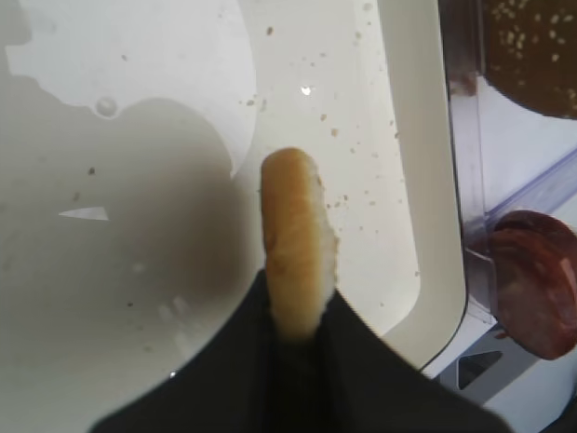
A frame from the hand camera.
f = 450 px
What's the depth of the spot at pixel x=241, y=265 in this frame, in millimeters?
189 mm.
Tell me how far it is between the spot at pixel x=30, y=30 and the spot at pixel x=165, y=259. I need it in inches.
3.3 in.
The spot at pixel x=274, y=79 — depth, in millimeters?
170 mm.
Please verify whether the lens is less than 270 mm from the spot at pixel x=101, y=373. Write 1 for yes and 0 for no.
1
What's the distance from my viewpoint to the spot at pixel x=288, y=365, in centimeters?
9.4 cm.
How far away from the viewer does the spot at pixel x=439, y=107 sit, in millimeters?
195 mm.
